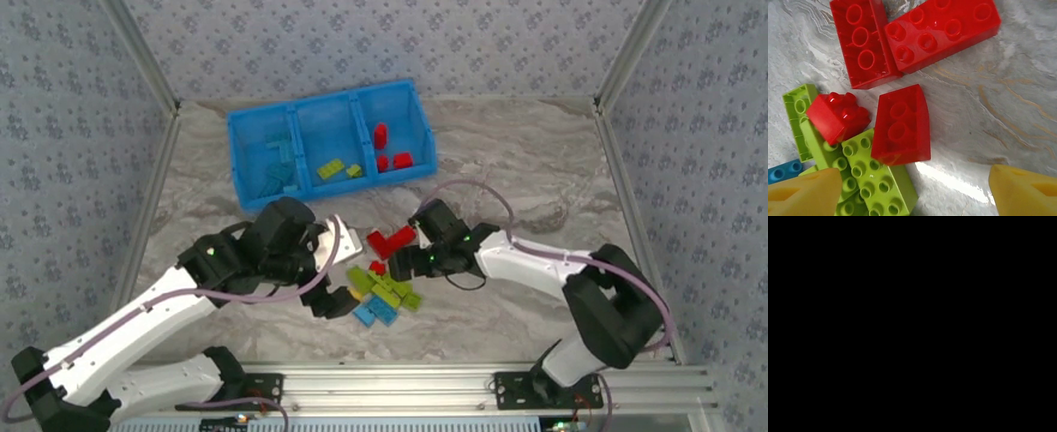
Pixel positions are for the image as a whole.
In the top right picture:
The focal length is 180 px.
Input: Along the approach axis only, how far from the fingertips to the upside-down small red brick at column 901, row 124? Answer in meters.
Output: about 0.027 meters
